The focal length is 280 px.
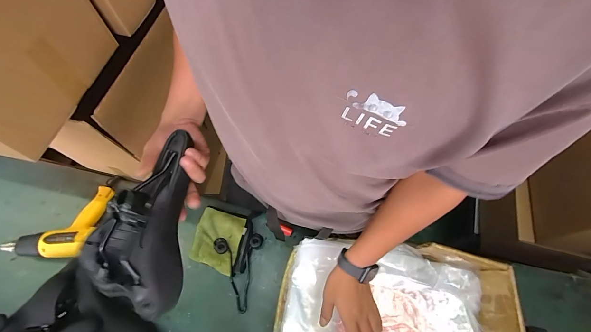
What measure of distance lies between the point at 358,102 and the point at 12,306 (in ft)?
3.212

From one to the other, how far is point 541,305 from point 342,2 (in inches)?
34.06

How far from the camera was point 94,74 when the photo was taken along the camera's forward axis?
0.565m

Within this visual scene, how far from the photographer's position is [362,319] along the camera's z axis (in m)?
0.520

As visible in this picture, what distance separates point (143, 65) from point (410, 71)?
2.010 ft

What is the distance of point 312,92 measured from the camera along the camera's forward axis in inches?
8.68

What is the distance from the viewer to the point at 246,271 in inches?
27.79

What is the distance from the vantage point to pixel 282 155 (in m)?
0.325

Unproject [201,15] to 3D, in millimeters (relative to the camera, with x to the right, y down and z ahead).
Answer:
(-80, -127, 234)

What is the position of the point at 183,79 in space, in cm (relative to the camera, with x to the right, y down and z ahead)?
(-19.4, -14.9, 47.8)

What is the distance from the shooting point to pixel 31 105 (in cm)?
45.4

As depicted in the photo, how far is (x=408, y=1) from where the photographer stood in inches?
6.03

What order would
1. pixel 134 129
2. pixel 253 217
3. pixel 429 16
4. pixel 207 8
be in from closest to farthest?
pixel 429 16
pixel 207 8
pixel 134 129
pixel 253 217

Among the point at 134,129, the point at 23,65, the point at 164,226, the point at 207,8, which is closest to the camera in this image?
the point at 207,8

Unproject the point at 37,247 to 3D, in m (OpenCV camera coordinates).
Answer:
(-0.649, 0.205, 0.683)

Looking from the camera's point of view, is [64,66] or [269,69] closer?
[269,69]

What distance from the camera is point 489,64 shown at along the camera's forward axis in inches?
6.39

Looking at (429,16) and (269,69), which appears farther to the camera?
(269,69)

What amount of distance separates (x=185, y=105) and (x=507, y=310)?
0.675m

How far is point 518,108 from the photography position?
0.595ft

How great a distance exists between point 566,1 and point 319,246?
0.587m

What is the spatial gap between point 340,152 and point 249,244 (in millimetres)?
541

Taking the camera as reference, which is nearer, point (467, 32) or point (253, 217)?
point (467, 32)
